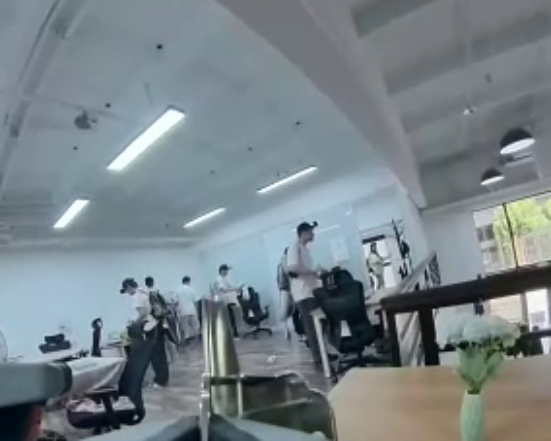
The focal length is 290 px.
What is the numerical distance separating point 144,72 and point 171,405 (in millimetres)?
3666

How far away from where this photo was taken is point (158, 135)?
268.8 centimetres

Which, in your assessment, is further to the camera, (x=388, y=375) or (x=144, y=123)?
(x=144, y=123)

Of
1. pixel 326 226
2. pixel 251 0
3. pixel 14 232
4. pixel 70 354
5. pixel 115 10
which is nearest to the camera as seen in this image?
pixel 251 0

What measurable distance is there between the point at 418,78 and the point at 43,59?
174.07 inches

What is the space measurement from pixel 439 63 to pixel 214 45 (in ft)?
10.010

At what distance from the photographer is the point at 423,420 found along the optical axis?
2.073 ft

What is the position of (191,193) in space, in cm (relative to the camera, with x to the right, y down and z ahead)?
(-170.5, -59.1, 587.9)

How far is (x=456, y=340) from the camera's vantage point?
547mm

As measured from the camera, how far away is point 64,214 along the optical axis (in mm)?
3629

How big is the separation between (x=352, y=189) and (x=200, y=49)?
12.405 feet

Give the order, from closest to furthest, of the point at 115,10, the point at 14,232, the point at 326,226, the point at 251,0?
1. the point at 251,0
2. the point at 115,10
3. the point at 14,232
4. the point at 326,226

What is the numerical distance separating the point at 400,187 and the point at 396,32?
2.858 metres

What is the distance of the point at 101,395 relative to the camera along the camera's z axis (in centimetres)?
162.3

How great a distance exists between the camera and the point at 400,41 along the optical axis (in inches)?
136.46

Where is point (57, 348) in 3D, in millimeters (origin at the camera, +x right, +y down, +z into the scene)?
(-3129, 1810, 3200)

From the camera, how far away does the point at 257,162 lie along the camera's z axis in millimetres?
5801

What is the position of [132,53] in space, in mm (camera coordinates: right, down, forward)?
(-1291, -1692, 2516)

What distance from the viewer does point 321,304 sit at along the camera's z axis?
2.784m

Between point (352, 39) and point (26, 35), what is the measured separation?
3.120 meters

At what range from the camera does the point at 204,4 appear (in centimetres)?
235.6

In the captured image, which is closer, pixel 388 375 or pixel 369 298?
pixel 388 375

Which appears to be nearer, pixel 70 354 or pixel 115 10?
pixel 115 10
